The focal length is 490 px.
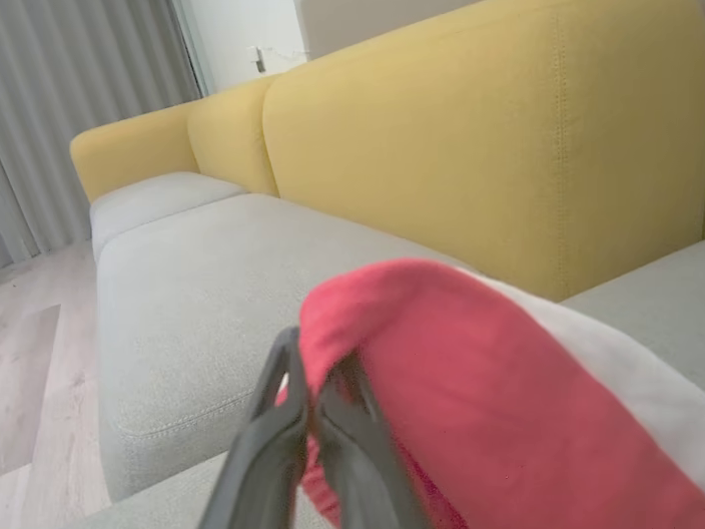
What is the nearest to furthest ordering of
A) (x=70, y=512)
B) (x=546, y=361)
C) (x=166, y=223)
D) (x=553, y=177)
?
(x=546, y=361), (x=553, y=177), (x=70, y=512), (x=166, y=223)

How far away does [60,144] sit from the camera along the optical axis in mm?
3199

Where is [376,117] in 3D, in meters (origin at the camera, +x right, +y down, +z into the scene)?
(0.042, -0.270, 0.931)

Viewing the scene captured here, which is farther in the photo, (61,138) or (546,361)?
(61,138)

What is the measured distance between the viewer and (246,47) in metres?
2.34

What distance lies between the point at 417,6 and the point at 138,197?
133.8 cm

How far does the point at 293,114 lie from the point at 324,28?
1.736ft

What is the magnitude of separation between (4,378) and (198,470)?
1.51 metres

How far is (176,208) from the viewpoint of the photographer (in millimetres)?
1611

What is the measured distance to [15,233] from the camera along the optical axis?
3.17 m

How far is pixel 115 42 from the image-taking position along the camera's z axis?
10.634ft

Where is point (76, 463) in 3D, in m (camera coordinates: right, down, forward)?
(-0.618, 0.446, 1.012)

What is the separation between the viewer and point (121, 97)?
332.3 centimetres

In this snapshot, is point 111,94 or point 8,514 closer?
point 8,514

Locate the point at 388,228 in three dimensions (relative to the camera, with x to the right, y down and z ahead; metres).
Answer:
(0.071, -0.070, 1.005)

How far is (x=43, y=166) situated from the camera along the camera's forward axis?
125.03 inches

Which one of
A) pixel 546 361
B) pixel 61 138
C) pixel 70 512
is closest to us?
pixel 546 361

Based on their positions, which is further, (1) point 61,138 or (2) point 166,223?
(1) point 61,138

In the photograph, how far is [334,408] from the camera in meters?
0.08

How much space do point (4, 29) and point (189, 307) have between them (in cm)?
330.9

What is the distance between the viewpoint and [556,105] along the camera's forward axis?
0.61m

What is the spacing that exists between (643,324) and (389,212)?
599 mm

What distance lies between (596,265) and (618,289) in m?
0.17
